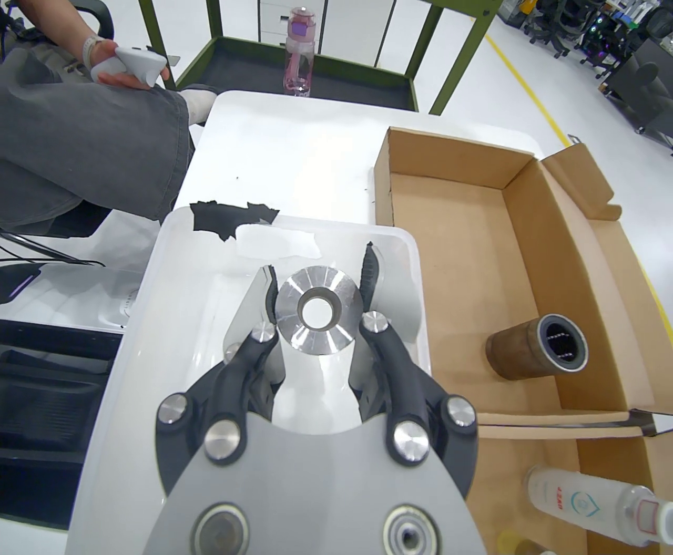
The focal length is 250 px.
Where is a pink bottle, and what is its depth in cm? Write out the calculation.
Pixel: (297, 47)
Opposite edges: (286, 50), (314, 52)
Size in the image = √((314 − 286)² + (52 − 50)²) = 28 px
Real size ≈ 7.2 cm
Distance = focal length × real size ÷ size in the image = 250 × 7.2 ÷ 28 = 64.3 cm
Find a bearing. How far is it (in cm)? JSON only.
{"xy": [537, 348], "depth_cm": 20.4}
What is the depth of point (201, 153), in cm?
35.0
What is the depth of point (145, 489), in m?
0.18
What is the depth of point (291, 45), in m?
0.60
